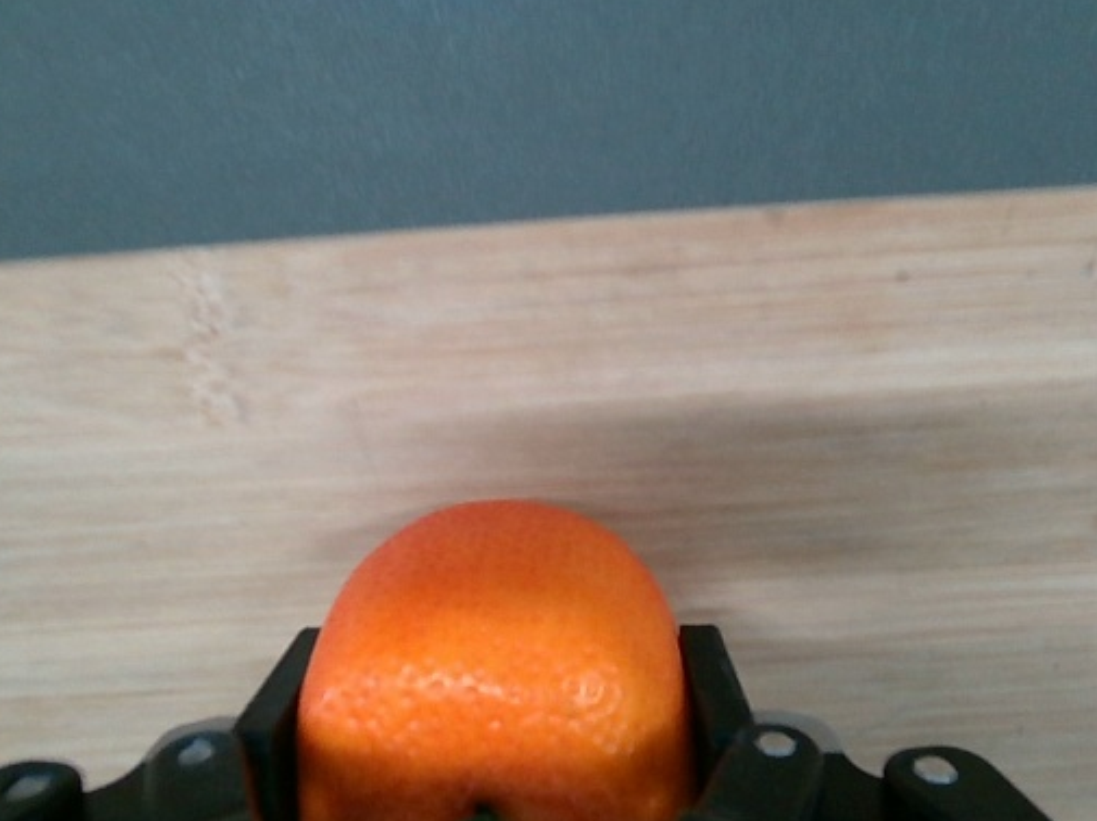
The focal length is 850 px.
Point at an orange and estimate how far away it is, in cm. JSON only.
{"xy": [494, 715], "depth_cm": 11.5}
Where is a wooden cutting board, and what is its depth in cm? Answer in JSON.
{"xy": [922, 444], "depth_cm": 16.3}
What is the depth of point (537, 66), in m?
0.165
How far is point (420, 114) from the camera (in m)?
0.167
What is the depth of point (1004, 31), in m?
0.162
